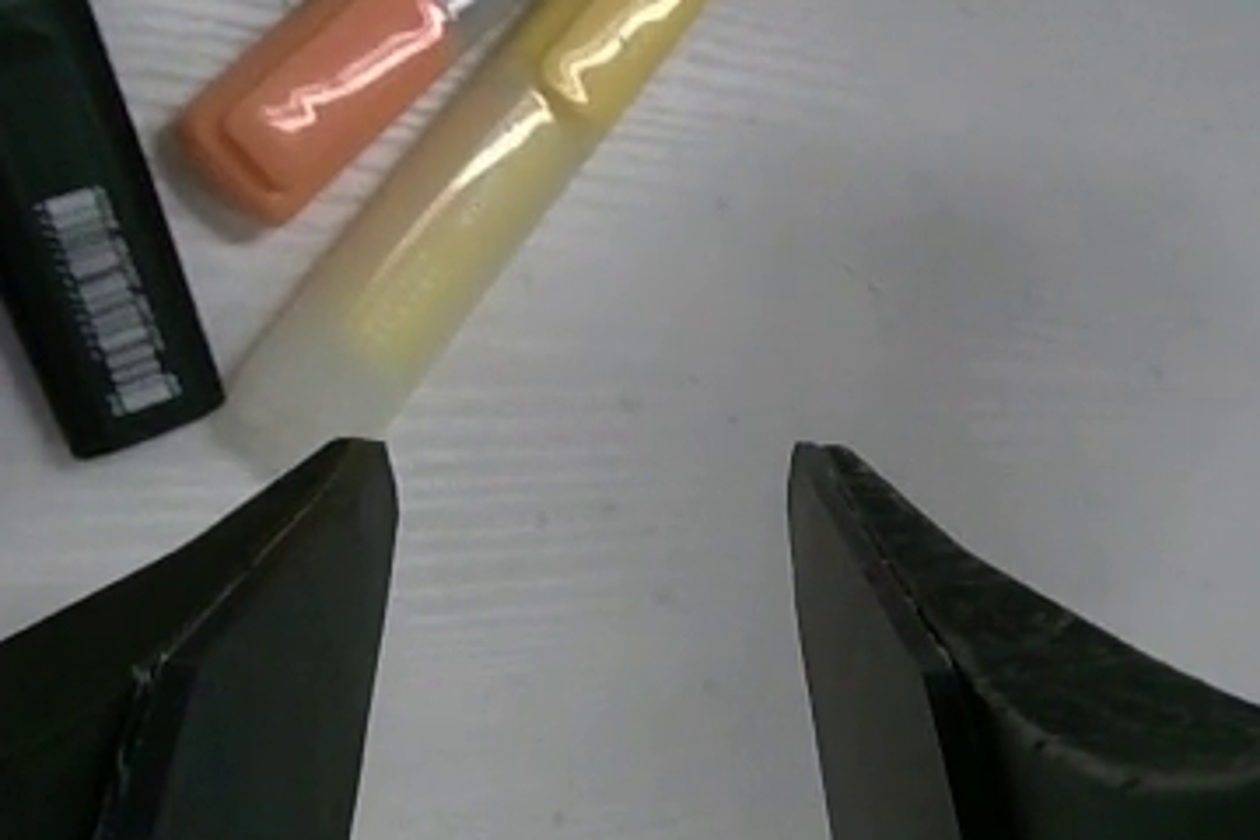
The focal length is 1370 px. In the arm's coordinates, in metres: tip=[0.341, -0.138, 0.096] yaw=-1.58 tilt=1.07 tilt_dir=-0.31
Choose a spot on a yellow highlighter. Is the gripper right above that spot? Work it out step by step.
Yellow highlighter: at (362, 334)
Spot straight below the gripper: (348, 468)
Error right in the picture ≈ -0.002 m
Error up in the picture ≈ 0.021 m
Picture right, in the arm's axes = (cos(yaw), sin(yaw)) = (cos(-1.58), sin(-1.58)) = (-0.009, -1.000)
Picture up, in the arm's axes = (-sin(yaw), cos(yaw)) = (1.000, -0.009)
Move = error right * picture right + error up * picture up = -0.002 * (-0.009, -1.000) + 0.021 * (1.000, -0.009) = (0.021, 0.002) m
New position = tip + move = (0.341, -0.138) + (0.021, 0.002) = (0.362, -0.136) m
Length of the move = sqrt(0.021^2 + 0.002^2) = 0.021 m
Lined up (within 0.02 m)? 0.021 >= 0.02, so no
